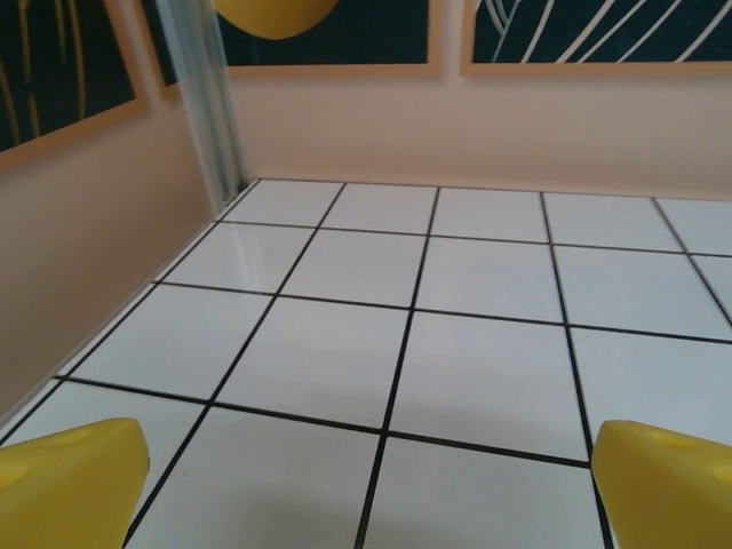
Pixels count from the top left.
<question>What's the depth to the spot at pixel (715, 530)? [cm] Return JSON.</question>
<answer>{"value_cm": 6.2}</answer>
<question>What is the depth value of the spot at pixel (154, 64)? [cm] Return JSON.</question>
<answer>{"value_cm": 43.1}</answer>
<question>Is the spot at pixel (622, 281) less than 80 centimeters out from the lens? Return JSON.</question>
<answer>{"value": true}</answer>
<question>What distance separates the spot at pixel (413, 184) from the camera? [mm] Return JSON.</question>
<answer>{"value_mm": 511}</answer>
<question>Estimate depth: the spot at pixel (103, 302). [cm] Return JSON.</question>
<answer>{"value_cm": 37.6}</answer>
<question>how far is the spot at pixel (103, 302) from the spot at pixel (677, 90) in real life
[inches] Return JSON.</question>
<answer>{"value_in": 21.0}</answer>
